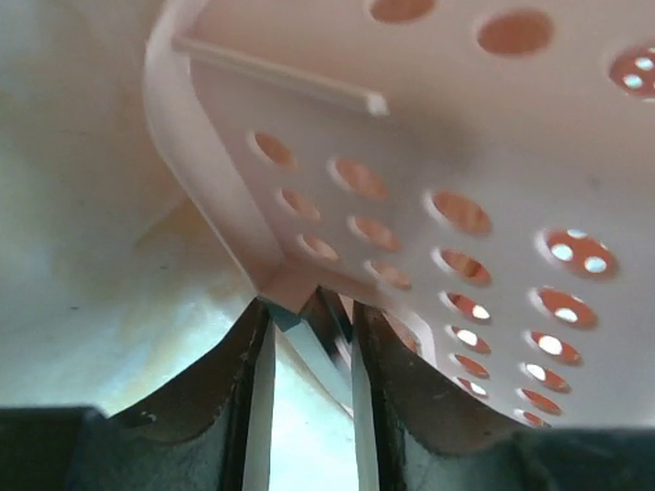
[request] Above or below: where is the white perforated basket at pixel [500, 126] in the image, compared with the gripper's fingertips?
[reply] above
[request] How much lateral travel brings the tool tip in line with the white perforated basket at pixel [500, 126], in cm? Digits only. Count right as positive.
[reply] 2.4
